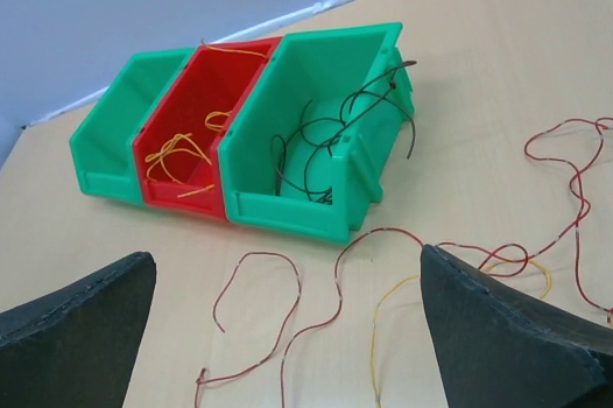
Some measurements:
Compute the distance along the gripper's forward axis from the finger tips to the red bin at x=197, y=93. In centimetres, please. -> Roughly 32.9 cm
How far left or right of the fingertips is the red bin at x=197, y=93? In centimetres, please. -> 10.6 cm to the left
